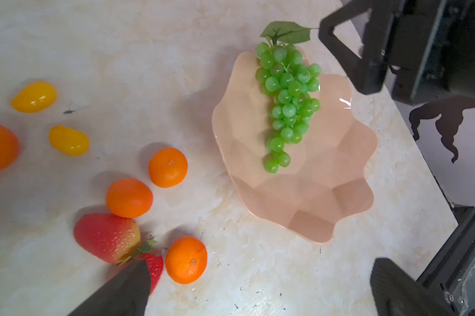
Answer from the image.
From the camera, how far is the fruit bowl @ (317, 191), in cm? 34.9 centimetres
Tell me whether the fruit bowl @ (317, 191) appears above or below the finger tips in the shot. above
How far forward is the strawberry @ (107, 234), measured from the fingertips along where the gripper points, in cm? 9.9 centimetres
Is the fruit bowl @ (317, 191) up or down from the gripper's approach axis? down
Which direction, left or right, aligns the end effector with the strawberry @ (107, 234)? left
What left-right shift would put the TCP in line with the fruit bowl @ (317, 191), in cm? 8.9 centimetres to the right
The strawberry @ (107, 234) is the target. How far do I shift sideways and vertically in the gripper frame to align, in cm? 14.0 centimetres to the left, 8.5 centimetres down
